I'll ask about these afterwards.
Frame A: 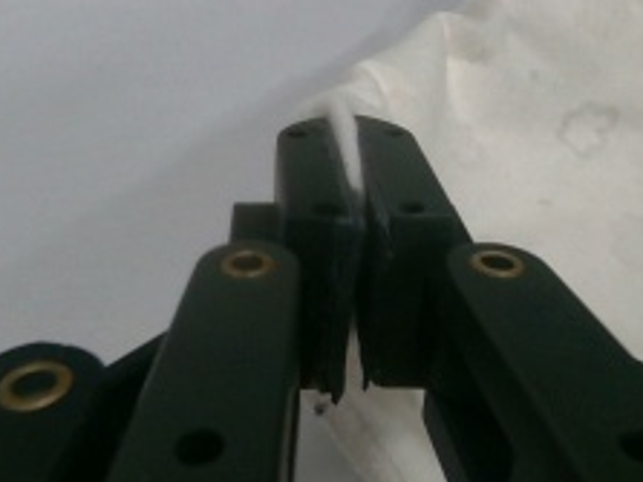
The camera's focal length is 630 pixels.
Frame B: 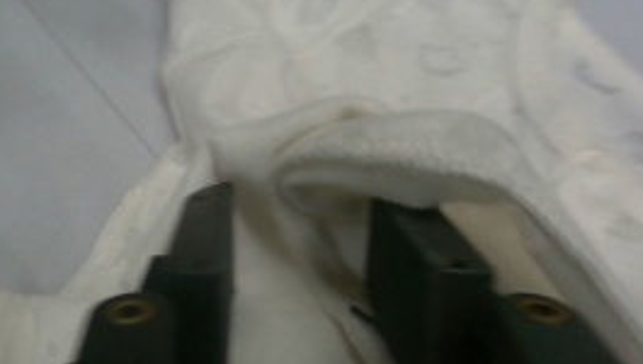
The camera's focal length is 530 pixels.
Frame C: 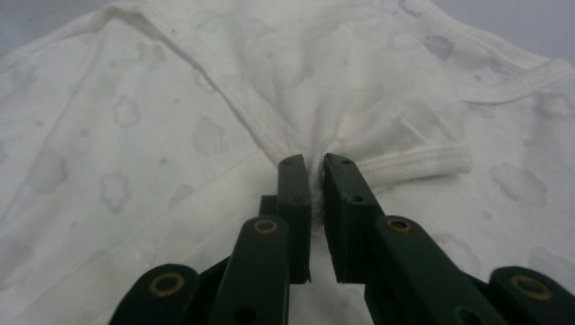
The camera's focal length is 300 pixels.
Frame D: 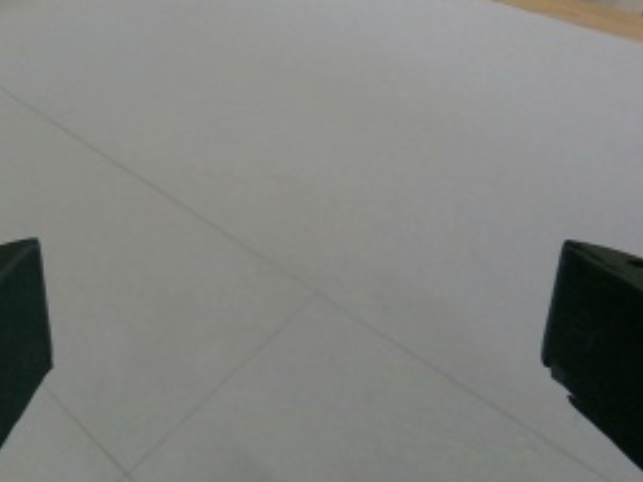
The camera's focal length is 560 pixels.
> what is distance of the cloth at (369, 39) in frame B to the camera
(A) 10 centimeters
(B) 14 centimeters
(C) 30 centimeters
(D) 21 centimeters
(D) 21 centimeters
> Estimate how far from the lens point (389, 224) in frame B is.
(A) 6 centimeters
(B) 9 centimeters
(B) 9 centimeters
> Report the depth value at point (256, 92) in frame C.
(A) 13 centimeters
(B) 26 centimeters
(A) 13 centimeters
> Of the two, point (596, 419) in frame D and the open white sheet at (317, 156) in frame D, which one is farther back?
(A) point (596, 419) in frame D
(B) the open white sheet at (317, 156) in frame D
(B) the open white sheet at (317, 156) in frame D
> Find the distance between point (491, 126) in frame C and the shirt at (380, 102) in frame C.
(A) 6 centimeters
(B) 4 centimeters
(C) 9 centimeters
(A) 6 centimeters
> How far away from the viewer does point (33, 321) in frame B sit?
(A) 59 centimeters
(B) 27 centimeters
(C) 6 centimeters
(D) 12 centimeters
(D) 12 centimeters
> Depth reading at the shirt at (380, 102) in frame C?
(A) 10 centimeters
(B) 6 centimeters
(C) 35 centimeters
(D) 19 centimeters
(A) 10 centimeters
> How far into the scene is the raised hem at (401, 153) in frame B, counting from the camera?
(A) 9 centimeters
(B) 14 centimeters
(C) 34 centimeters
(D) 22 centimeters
(A) 9 centimeters
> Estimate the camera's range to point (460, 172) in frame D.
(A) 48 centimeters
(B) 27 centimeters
(B) 27 centimeters
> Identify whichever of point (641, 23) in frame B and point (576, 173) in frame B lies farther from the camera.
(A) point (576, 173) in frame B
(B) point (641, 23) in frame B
(B) point (641, 23) in frame B
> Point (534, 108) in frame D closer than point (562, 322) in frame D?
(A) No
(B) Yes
(A) No
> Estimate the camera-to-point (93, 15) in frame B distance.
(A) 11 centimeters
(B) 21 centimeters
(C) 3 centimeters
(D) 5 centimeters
(B) 21 centimeters
